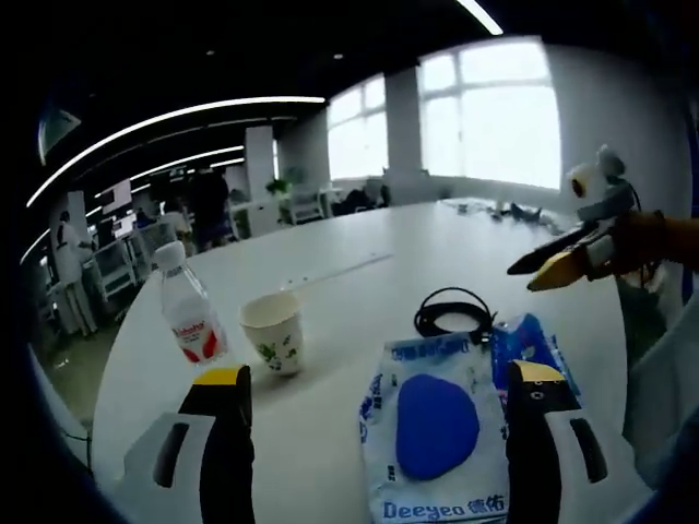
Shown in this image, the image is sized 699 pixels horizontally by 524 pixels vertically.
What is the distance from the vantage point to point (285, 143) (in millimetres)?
5342

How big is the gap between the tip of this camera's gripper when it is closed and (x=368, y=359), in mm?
155

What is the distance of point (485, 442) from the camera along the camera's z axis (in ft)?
0.455

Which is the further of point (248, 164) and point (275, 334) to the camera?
point (248, 164)

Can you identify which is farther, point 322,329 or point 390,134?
point 390,134

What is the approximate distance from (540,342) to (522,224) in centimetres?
87.4

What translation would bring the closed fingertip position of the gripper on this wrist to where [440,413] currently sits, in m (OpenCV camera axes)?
(0.065, 0.082, 0.051)

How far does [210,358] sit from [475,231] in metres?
0.832

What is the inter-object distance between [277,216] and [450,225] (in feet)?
8.827

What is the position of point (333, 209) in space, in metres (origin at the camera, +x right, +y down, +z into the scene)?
(-0.482, -0.742, 2.803)

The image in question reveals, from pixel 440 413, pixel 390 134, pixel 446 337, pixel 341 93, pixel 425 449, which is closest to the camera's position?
pixel 425 449

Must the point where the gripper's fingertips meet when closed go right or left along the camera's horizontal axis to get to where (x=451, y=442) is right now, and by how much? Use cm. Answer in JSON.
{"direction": "right", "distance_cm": 6.9}

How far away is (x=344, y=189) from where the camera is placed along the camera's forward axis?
10.999 feet

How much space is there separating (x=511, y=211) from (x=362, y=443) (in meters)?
1.224

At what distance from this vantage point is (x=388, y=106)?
2723 mm

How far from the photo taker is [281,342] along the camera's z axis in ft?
0.716

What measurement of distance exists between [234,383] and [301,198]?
10.976ft

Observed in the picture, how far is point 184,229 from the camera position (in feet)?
5.920

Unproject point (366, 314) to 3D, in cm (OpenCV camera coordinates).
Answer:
(-0.9, 7.3, 35.8)

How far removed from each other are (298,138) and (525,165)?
500.3cm

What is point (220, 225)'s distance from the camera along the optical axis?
2.145 metres

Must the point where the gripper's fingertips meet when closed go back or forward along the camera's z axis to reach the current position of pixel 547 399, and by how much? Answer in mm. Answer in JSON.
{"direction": "back", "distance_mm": 65}

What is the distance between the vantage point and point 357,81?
2.948m

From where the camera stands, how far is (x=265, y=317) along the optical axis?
25.1 centimetres

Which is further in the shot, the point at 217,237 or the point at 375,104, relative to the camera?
the point at 375,104

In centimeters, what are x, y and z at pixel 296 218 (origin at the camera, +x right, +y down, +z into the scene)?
(-107.8, -70.5, 312.2)

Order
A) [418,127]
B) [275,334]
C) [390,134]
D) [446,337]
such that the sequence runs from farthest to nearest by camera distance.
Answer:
[390,134], [418,127], [446,337], [275,334]
